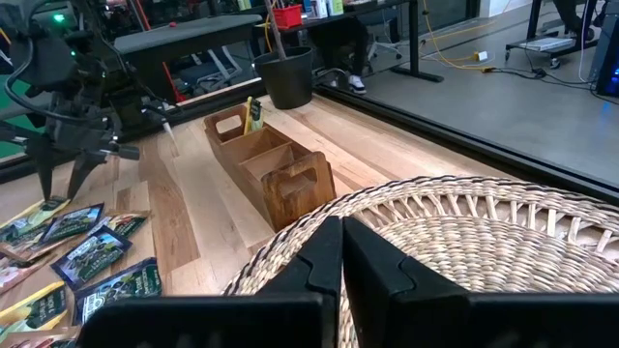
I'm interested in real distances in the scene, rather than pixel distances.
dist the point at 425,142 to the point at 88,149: 464 mm
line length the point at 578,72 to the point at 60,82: 3345 mm
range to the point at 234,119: 622 mm
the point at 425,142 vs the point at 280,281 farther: the point at 425,142
